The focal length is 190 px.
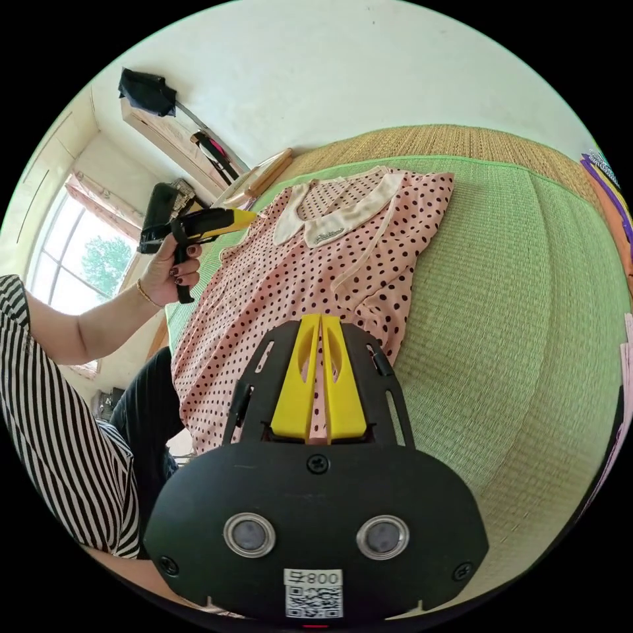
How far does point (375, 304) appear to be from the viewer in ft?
0.586

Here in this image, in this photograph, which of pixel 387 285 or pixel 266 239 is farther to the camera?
pixel 266 239

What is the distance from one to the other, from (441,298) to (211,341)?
0.392 meters

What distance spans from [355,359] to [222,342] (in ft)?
0.941

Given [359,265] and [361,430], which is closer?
[361,430]

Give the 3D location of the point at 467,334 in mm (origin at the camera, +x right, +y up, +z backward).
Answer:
(134, -11, -135)

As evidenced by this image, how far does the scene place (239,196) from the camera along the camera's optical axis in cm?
64.7

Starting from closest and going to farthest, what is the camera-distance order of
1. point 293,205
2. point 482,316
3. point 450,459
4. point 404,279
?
point 450,459
point 482,316
point 404,279
point 293,205

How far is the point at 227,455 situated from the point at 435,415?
15.4 centimetres

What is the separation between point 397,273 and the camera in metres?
0.181

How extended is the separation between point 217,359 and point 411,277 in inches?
12.81

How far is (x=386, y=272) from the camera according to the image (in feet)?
0.613

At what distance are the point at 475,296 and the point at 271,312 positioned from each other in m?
0.270

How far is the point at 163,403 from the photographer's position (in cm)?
38.7

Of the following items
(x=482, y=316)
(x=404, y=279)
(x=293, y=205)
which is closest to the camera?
(x=482, y=316)

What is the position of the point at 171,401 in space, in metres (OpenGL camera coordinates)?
(-0.430, -0.226, -0.404)

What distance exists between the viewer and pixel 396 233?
21.4 cm

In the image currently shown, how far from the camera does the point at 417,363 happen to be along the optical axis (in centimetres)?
15.2

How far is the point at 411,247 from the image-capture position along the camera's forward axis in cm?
18.3

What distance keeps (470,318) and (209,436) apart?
39.0 centimetres

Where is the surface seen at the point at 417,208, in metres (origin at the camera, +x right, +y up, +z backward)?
(0.136, 0.159, -0.208)

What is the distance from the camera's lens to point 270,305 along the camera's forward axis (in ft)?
0.952

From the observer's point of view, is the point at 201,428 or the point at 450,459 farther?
the point at 201,428
